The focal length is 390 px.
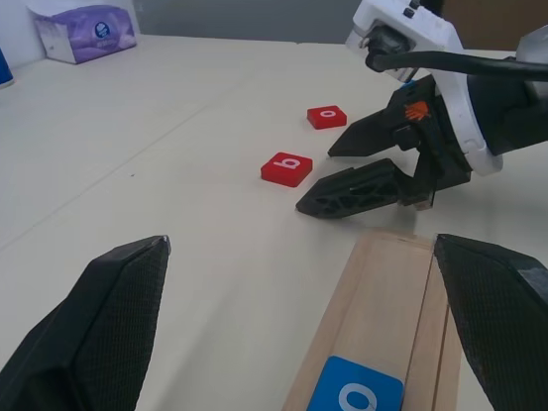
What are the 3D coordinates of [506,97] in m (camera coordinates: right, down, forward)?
(0.120, -0.056, 0.202)

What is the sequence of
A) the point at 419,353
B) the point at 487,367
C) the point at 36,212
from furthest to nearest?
the point at 36,212 → the point at 419,353 → the point at 487,367

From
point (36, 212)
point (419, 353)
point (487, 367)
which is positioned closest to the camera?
point (487, 367)

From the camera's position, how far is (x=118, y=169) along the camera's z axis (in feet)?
1.142

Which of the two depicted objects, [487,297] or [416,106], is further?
[416,106]

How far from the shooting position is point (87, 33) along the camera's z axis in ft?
2.109

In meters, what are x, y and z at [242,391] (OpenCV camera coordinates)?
(-0.014, 0.084, 0.172)

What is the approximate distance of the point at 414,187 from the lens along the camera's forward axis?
9.27 inches

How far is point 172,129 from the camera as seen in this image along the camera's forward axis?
415 millimetres

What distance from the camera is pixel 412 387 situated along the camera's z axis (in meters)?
0.167

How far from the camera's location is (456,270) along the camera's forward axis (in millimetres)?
92

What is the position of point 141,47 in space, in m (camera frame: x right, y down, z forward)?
(-0.253, -0.303, 0.745)

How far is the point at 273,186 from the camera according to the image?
313 millimetres

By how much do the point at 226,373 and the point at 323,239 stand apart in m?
0.108

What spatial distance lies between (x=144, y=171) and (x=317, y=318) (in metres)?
0.214

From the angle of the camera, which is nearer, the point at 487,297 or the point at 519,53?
the point at 487,297

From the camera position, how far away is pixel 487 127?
20.9 centimetres

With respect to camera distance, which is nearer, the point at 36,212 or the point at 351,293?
the point at 351,293

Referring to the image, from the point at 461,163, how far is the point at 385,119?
0.054 metres

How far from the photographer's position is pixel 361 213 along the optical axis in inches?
10.74

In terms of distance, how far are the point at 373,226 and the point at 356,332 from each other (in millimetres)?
88

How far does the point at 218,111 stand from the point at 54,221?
221mm

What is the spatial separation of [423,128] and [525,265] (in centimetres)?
16.3
